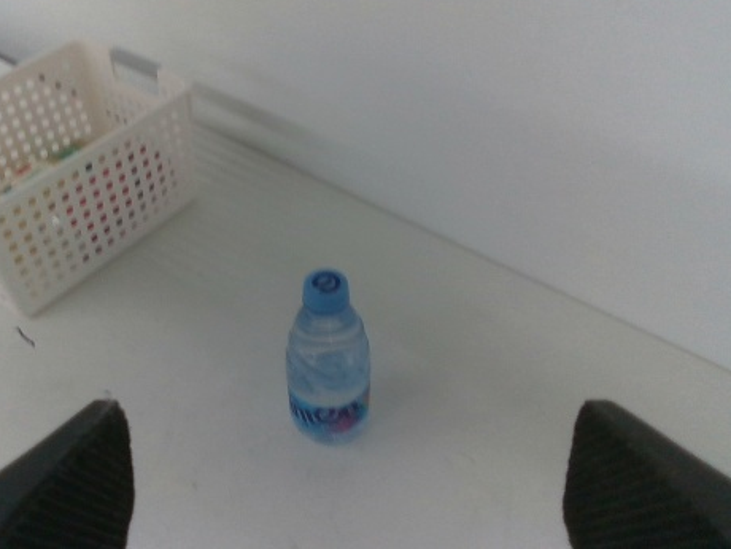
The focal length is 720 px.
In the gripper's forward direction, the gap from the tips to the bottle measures 35 cm.
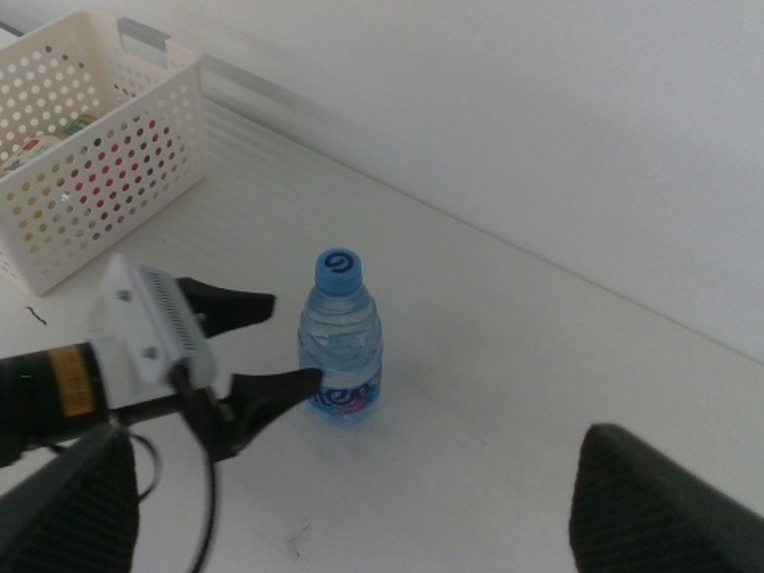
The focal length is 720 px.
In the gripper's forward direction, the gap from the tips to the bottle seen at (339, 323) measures 36 cm.
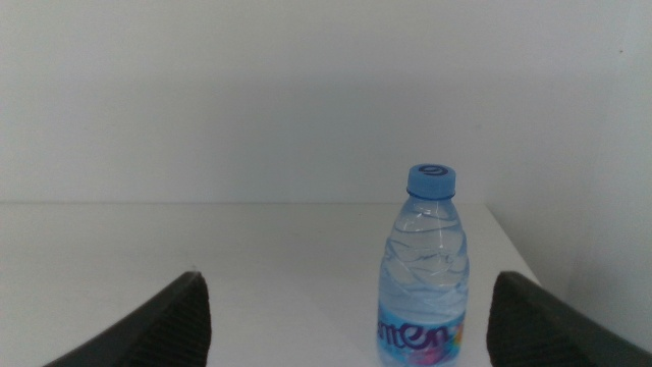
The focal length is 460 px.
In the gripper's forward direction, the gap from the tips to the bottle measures 17 cm.
